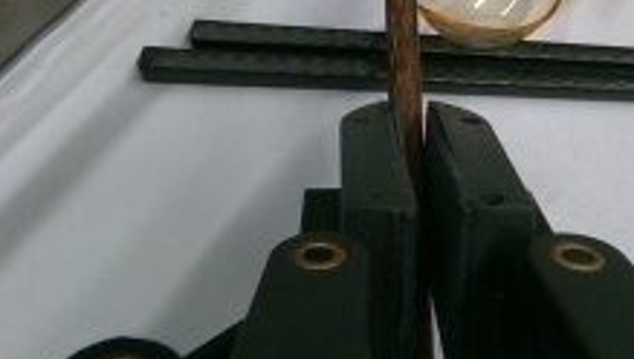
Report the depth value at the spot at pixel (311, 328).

Approx. 6.2cm

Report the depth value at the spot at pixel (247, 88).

Approx. 14.4cm

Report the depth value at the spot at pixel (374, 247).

Approx. 7.8cm

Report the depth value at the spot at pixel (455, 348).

Approx. 8.1cm

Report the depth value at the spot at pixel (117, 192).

Approx. 13.4cm

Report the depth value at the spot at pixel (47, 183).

Approx. 13.5cm

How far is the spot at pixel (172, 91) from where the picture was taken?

Approx. 14.3cm

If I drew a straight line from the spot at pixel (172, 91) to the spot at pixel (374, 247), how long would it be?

Approx. 8.2cm

